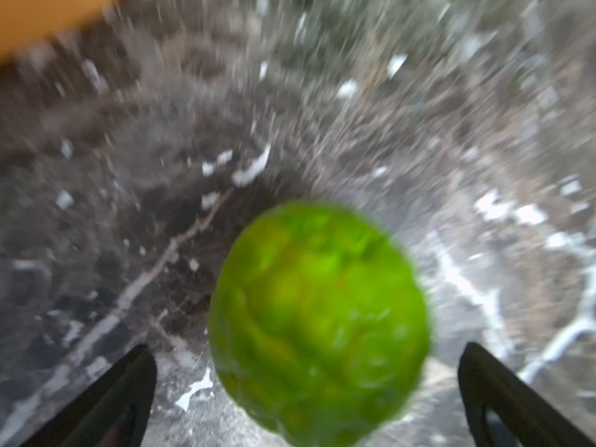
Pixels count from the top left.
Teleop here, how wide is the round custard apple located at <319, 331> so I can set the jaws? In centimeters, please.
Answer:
Looks like 6.3 cm.
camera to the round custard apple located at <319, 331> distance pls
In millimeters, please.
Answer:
The depth is 77 mm.
